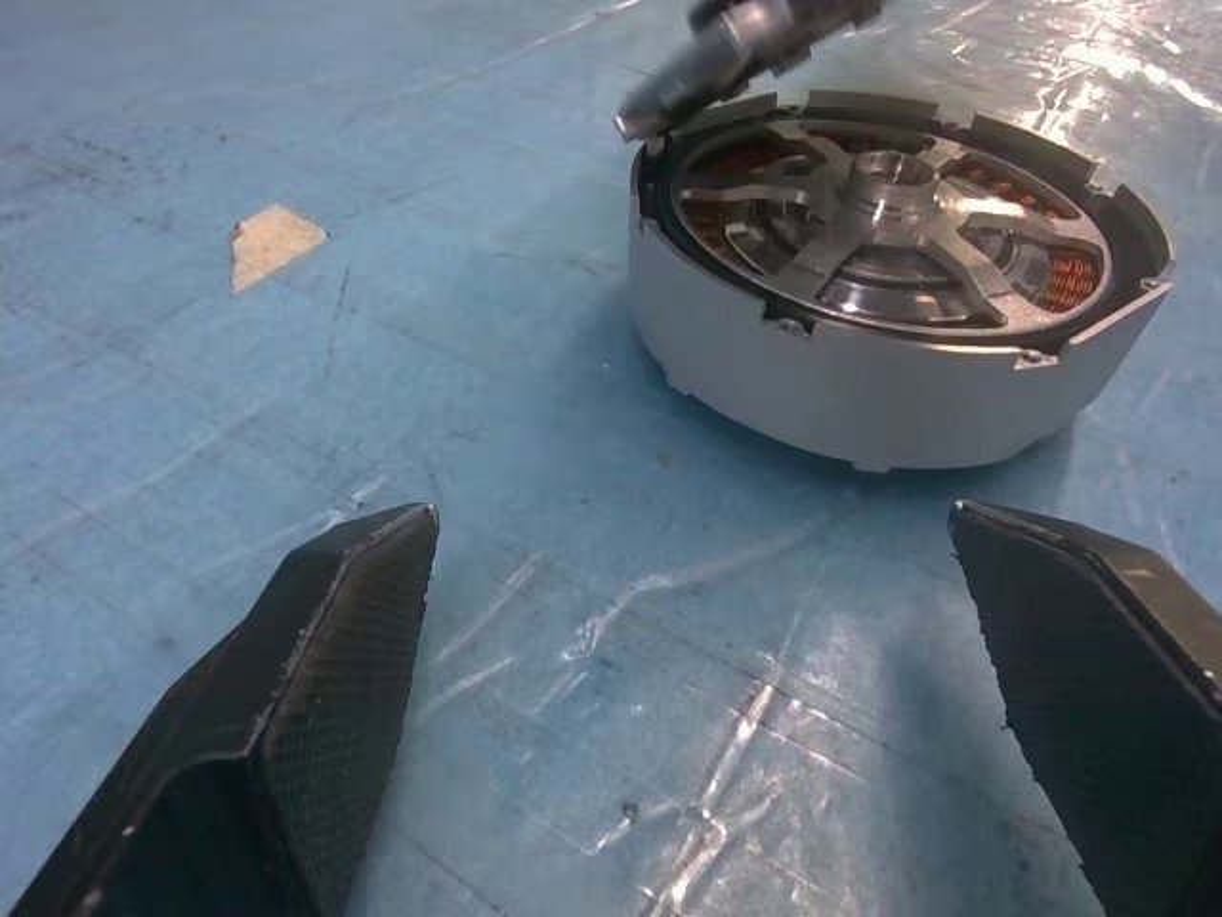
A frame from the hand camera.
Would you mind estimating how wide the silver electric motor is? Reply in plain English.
Side to side, the width of the silver electric motor is about 8.3cm.
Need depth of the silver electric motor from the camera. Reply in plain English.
The scene depth at the silver electric motor is 12.1cm.
